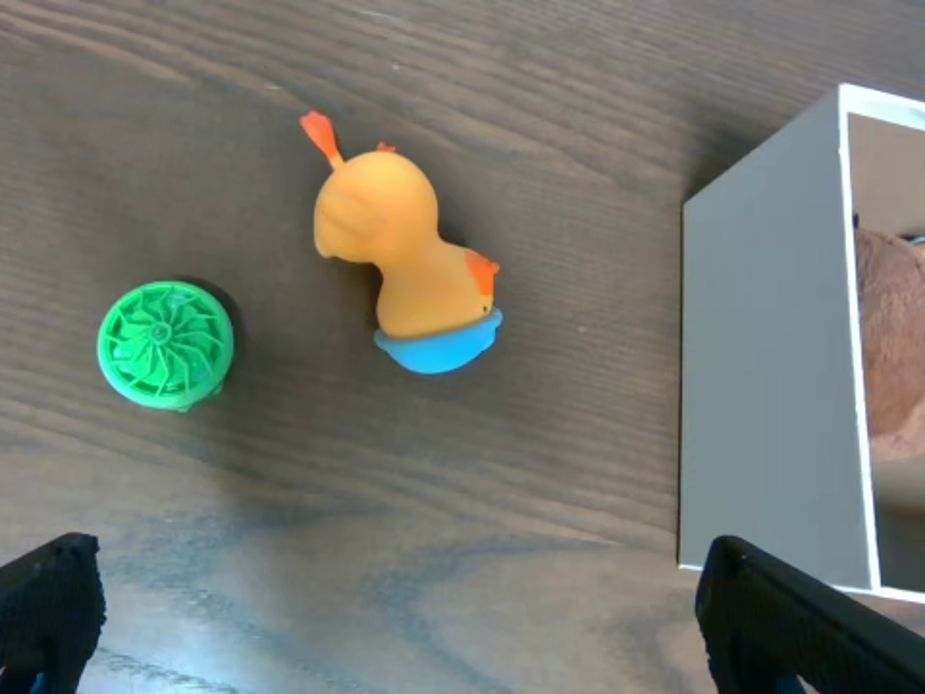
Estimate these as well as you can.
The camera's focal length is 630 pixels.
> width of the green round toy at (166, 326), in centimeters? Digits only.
5.2
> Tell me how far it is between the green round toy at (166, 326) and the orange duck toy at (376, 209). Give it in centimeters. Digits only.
9.5
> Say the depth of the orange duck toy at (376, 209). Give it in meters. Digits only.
0.251
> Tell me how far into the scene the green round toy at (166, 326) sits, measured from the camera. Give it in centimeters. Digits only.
24.5
